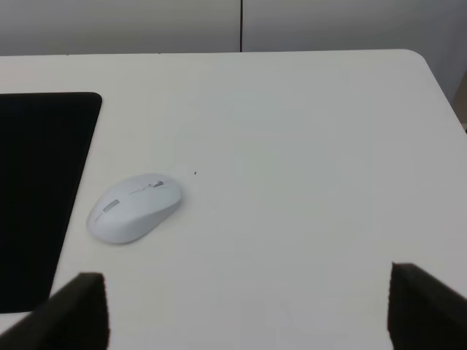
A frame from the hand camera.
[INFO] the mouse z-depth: 45.1 cm
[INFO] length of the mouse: 9.8 cm
